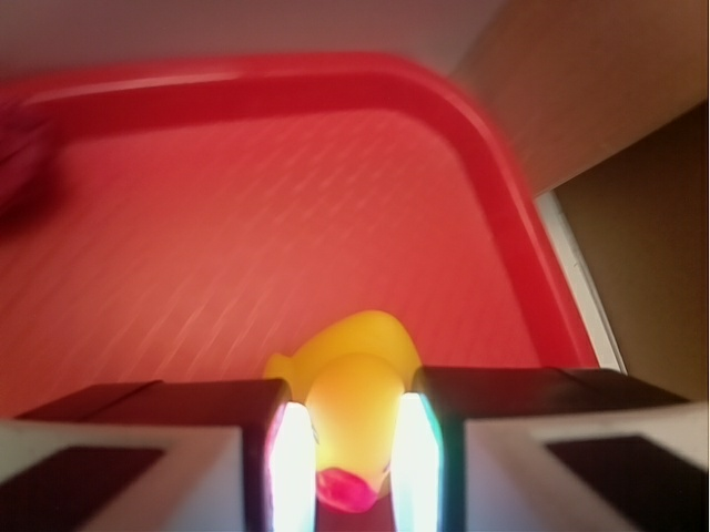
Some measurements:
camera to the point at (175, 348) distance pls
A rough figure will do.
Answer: ~0.11 m
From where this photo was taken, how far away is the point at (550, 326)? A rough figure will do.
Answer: ~0.15 m
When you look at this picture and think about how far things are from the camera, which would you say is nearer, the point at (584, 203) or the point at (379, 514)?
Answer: the point at (379, 514)
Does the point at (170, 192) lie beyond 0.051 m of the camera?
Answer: yes
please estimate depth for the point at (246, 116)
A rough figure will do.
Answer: ~0.14 m
